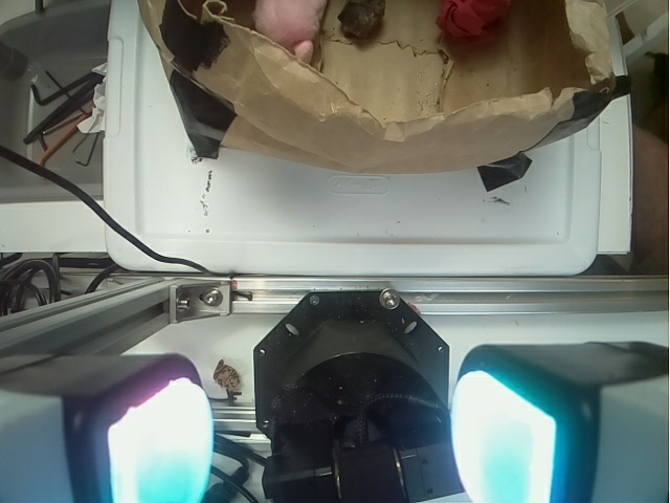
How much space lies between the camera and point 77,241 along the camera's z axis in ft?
0.991

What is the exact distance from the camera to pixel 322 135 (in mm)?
161

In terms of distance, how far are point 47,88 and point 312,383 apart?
42.3 cm

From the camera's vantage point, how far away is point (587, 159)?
0.283 metres

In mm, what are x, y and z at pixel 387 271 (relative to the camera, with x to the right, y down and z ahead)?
(57, 13, 283)

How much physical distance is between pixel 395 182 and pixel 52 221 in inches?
12.13

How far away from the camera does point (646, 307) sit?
288 mm

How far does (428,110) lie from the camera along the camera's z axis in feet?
0.925

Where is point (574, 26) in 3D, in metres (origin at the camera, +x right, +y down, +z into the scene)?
(0.134, -0.120, 0.163)

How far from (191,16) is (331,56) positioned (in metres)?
0.167

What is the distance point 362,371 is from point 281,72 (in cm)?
16.4

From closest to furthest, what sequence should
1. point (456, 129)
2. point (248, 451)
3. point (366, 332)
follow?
point (456, 129) < point (366, 332) < point (248, 451)

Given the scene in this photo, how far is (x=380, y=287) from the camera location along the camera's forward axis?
0.932 ft

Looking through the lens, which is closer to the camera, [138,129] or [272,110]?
[272,110]

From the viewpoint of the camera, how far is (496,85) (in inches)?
10.89

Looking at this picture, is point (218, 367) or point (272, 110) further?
point (218, 367)

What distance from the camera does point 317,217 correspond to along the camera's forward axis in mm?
283

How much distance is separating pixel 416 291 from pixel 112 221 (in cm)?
26.0

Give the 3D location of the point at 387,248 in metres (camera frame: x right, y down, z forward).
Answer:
(0.057, -0.006, 0.282)

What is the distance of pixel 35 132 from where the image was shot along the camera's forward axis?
0.355m

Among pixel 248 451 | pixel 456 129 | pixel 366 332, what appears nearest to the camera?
pixel 456 129

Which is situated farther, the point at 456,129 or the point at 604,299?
the point at 604,299

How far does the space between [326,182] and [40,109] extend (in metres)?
0.341
